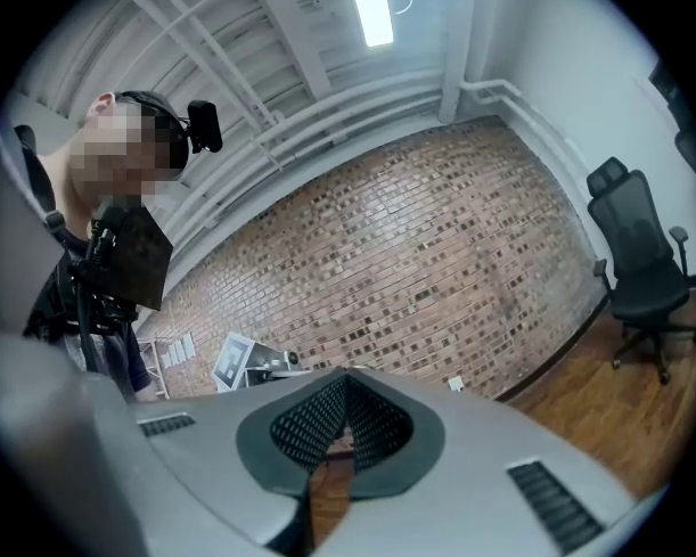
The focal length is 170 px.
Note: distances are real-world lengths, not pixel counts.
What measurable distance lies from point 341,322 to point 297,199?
44.66 inches

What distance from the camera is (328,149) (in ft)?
4.705

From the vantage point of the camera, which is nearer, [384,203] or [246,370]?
[246,370]

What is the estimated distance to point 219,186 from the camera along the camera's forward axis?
1.227 m

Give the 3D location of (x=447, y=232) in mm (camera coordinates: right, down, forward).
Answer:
(715, -330, 1112)

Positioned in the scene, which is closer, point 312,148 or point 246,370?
point 246,370

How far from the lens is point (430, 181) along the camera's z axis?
1.191 m

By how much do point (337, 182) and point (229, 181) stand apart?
955 mm

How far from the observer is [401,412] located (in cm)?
6.7

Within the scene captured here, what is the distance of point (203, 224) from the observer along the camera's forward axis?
1.399m

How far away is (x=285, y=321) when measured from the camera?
128.5cm

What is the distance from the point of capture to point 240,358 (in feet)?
0.539

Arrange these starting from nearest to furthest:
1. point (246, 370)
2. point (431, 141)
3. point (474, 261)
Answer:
point (246, 370)
point (474, 261)
point (431, 141)

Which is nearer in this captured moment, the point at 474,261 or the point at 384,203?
the point at 474,261

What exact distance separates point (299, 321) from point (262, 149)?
1379 millimetres

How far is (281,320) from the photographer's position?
4.244 ft

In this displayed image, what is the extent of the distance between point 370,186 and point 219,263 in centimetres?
168.7

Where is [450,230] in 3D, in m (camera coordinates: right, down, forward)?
(0.744, -0.348, 1.108)

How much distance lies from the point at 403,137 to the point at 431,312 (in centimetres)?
158.5

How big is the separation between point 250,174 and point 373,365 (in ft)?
5.881

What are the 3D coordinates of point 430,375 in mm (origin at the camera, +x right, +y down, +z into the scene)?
(554, 655, 999)

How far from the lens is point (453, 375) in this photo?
96.1 centimetres

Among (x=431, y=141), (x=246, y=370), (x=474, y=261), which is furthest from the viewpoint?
(x=431, y=141)
